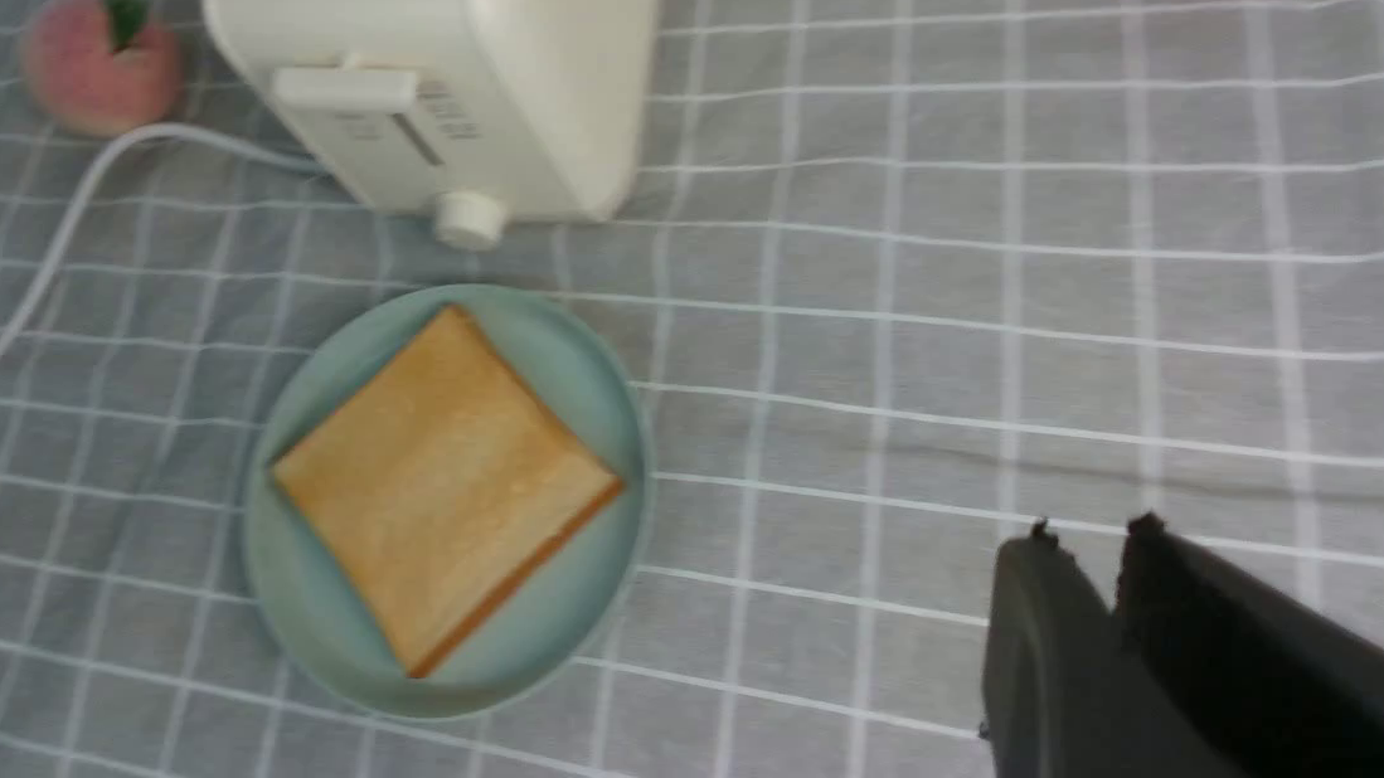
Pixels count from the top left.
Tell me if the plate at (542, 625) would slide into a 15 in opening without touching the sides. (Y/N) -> Y.
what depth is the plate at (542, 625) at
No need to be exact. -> Approximately 47 cm.
